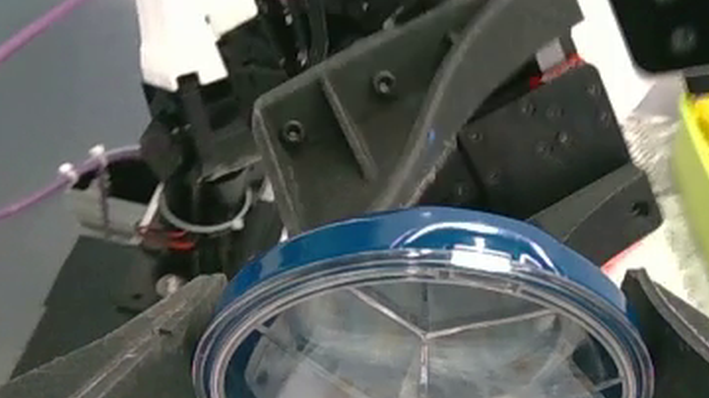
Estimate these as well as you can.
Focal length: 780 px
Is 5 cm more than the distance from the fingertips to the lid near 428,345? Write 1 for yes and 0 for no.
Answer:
1
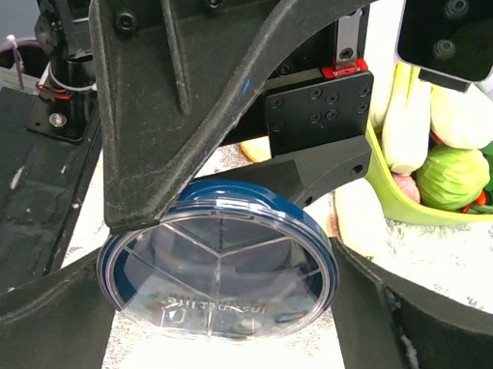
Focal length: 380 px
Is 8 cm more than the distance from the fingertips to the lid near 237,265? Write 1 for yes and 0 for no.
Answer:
1
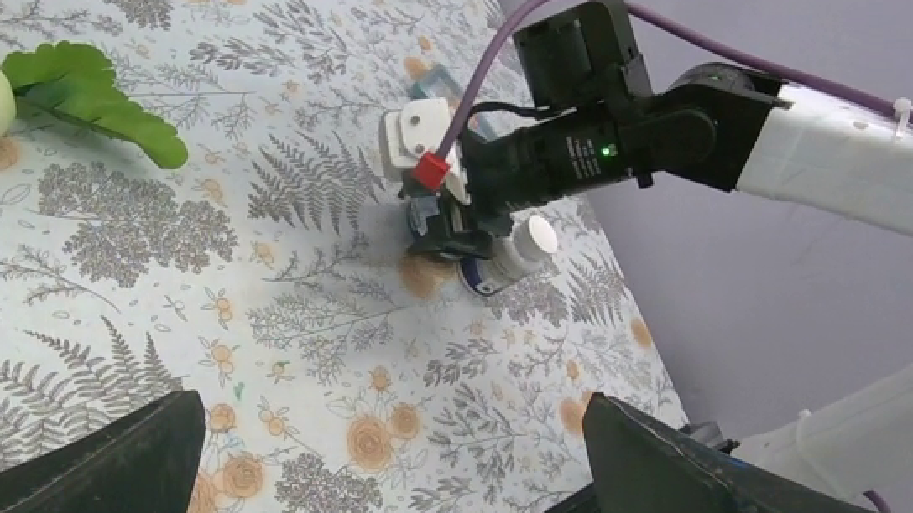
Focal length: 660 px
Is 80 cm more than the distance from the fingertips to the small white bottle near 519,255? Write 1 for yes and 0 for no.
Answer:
1
